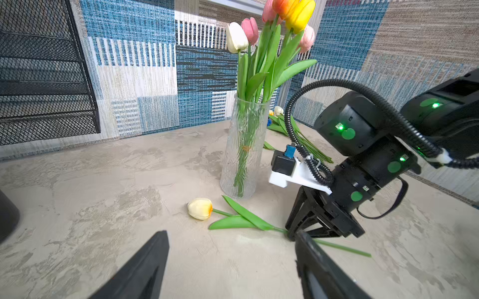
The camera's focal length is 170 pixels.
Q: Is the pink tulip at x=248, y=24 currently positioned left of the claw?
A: no
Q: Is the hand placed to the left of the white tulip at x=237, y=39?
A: yes
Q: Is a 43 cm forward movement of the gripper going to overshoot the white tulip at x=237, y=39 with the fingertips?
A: yes
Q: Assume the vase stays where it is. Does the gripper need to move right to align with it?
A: yes
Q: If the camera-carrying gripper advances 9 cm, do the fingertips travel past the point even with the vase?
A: no
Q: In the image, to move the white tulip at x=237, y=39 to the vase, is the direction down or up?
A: down
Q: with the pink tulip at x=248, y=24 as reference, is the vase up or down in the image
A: down
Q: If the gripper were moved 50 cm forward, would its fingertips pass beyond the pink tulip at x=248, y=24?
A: yes
